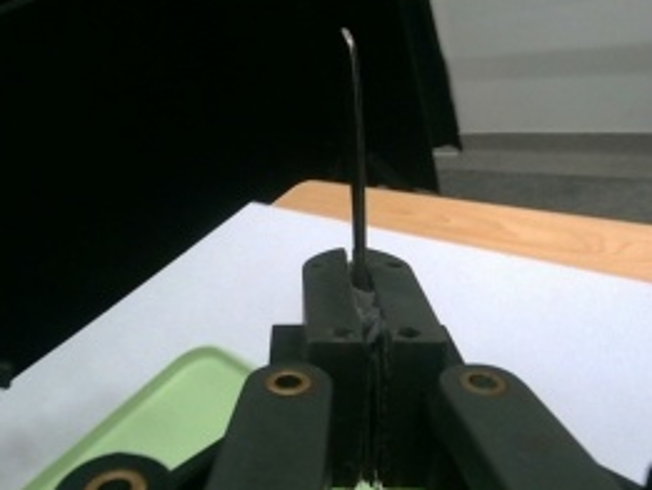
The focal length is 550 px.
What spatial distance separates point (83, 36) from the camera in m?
1.159

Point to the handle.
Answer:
[353, 153]

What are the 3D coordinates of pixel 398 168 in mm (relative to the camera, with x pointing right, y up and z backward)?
(219, 231, -1671)

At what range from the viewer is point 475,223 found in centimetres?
59.6

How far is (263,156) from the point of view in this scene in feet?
5.028

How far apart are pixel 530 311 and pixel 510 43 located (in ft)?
5.367

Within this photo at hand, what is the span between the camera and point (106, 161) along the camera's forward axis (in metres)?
1.223

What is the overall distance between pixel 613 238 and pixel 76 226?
1.074m

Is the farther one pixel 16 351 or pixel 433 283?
pixel 16 351

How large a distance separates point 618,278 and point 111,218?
3.610 ft

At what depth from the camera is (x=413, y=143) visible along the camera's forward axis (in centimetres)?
158.9

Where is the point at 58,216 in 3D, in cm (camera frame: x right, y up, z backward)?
(-58.4, 6.3, -116.7)

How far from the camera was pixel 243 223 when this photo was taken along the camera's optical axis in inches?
28.79

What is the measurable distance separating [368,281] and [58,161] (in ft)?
3.977

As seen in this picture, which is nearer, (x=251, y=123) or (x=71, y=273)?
(x=71, y=273)

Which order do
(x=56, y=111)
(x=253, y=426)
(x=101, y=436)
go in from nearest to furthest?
(x=253, y=426) → (x=101, y=436) → (x=56, y=111)

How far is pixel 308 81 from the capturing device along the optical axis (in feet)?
5.167

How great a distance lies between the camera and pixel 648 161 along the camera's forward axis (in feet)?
5.578
